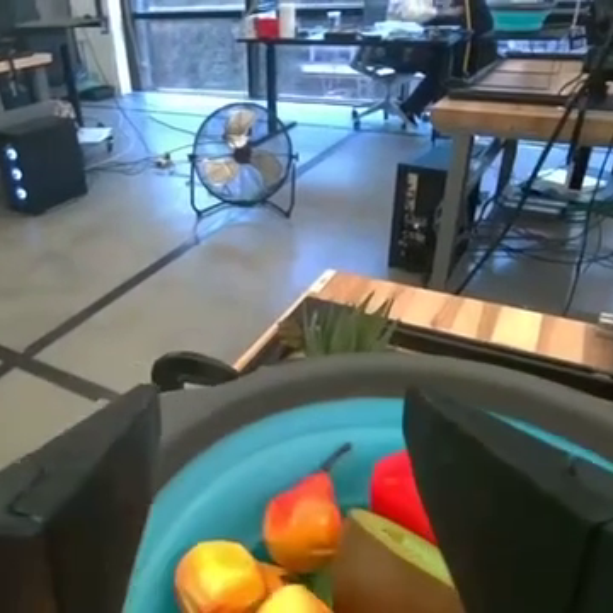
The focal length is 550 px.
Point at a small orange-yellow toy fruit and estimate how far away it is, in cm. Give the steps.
Pixel: (217, 576)
Edges: (176, 576), (261, 576)
Size in the image = 261 - 176 = 85 px
Actual size ≈ 2.7 cm
Distance = focal length · actual size / size in the image = 550 · 2.7 / 85 = 17.5 cm
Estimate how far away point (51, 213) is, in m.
3.380
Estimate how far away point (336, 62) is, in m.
4.289
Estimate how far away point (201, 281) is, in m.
2.561
